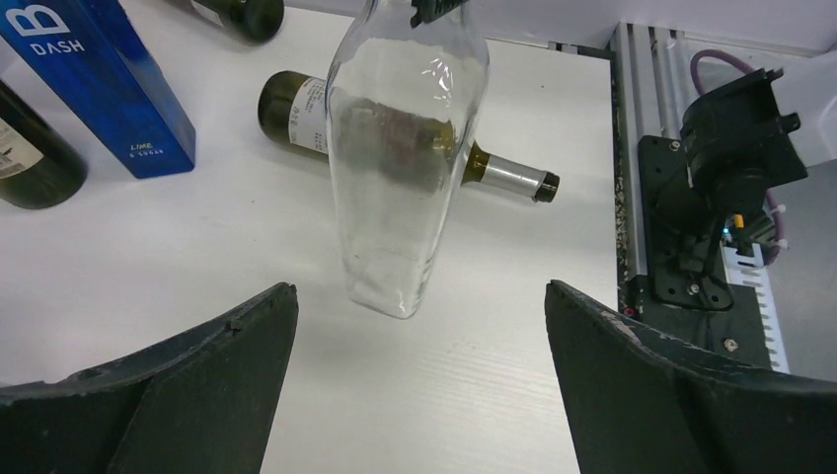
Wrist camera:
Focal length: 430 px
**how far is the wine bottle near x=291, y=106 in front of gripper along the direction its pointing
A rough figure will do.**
Estimated 0.27 meters.

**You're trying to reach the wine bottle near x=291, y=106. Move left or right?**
My answer: left.

